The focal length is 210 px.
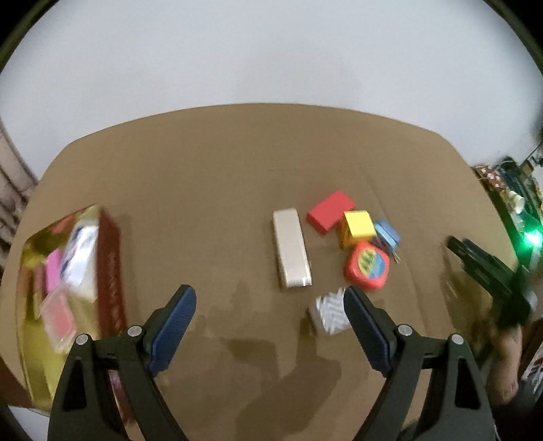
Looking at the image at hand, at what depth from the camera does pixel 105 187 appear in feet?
0.795

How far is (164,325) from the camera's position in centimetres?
7.0

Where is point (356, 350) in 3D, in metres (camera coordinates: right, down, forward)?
(0.077, 0.107, 0.153)

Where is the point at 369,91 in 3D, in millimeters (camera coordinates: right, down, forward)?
(225, -318, 355)

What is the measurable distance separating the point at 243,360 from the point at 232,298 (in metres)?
0.056

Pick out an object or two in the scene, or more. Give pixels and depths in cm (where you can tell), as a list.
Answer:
- table (210,170): 26.1 cm
- silver block (328,311): 14.4 cm
- blurred gold box (68,288)
- red box (331,212): 21.8 cm
- silver bar (292,248): 19.2 cm

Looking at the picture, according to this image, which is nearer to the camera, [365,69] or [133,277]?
[133,277]

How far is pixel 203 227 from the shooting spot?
0.214m

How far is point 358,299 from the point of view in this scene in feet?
0.293

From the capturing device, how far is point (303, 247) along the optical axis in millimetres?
194

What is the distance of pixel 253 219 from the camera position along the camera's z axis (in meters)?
0.222

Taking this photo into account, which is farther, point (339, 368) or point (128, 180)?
point (128, 180)

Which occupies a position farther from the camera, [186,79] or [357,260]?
[186,79]

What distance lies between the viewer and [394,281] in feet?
0.625

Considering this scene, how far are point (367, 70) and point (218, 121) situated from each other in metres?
0.340

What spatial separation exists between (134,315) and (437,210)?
0.428 meters

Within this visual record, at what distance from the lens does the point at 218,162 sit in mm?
270

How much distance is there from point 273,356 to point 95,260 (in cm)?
18.5
